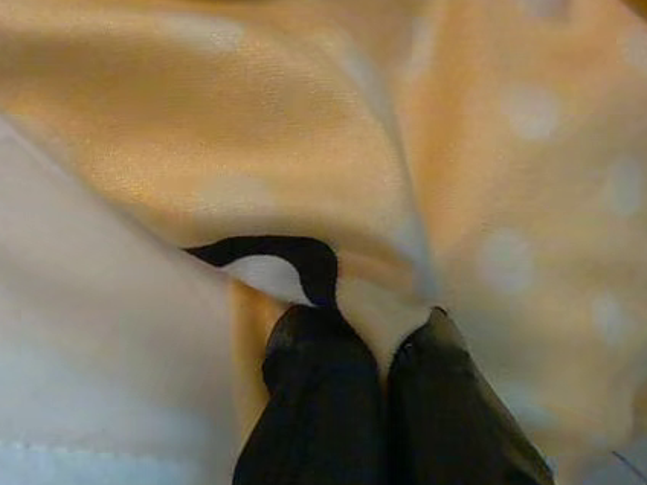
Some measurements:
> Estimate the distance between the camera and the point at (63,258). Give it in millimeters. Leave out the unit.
96
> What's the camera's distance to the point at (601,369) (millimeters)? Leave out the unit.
111
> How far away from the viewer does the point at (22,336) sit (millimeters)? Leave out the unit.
95
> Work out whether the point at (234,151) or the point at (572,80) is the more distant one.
point at (572,80)
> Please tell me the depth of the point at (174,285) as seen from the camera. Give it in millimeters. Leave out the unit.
99
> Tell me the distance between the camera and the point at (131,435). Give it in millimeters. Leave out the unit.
96
